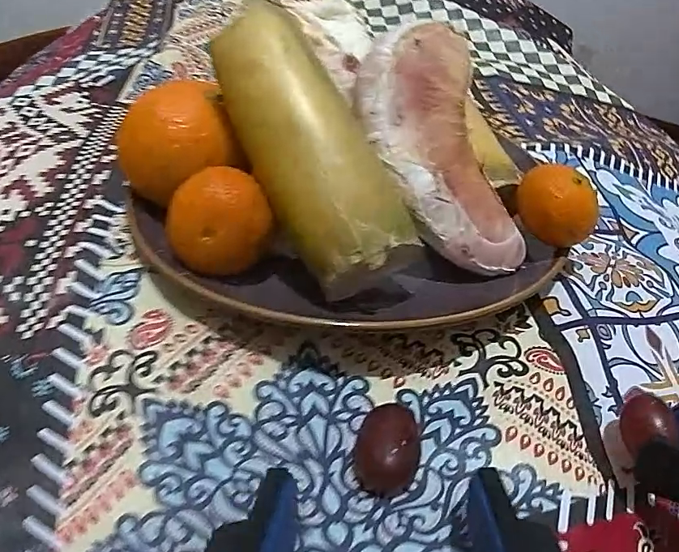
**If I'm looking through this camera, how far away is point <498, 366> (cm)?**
Around 16.3 centimeters

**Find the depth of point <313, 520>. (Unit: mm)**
Around 120 millimeters

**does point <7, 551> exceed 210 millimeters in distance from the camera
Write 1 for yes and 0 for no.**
0

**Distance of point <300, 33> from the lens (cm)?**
Around 16.1 centimeters

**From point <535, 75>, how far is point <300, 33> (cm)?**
Around 29.7 centimeters

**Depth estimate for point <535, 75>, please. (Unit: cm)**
Around 38.1 centimeters

